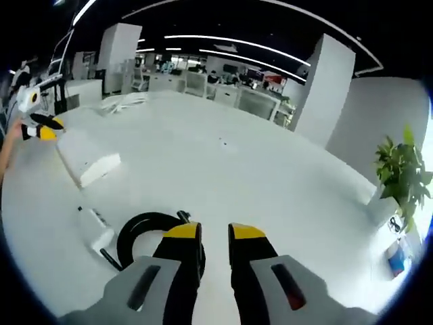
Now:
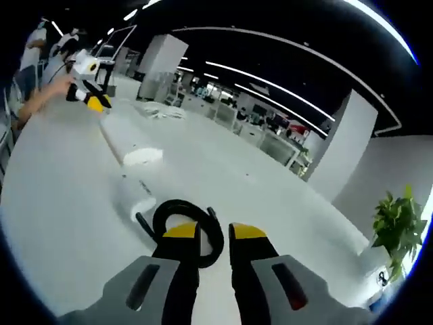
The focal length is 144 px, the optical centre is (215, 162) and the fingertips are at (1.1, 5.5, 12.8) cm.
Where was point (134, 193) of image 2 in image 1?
[91, 229]
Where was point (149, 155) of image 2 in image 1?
[105, 165]
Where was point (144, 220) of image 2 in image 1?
[108, 255]
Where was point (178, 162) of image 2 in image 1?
[142, 158]
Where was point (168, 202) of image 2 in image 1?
[129, 222]
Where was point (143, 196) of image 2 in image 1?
[99, 230]
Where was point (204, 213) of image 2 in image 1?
[175, 219]
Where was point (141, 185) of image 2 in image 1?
[96, 215]
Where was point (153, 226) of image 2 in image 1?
[119, 258]
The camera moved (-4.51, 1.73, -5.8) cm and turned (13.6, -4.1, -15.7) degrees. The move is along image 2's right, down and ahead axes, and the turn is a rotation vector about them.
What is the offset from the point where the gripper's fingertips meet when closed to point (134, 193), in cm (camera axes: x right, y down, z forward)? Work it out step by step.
Match in image 1: (91, 229)
Lens distortion: too large to triangulate
Estimated depth ≈ 14.6 cm
Right of the camera ≈ -9.4 cm
Down from the camera ≈ 3.7 cm
Offset = (right, down, depth) - fingertips = (-9.4, 3.7, 14.6) - (1.1, 5.5, 12.8) = (-10.5, -1.8, 1.8) cm
Would closing now pinch that exact spot? no
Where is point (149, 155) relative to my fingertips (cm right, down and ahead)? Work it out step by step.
Match in image 1: (105, 165)
Lens distortion: too large to triangulate
Estimated depth ≈ 26.4 cm
Right of the camera ≈ -13.2 cm
Down from the camera ≈ -1.3 cm
Offset = (right, down, depth) - fingertips = (-13.2, -1.3, 26.4) - (1.1, 5.5, 12.8) = (-14.3, -6.8, 13.6) cm
Would closing now pinch that exact spot? no
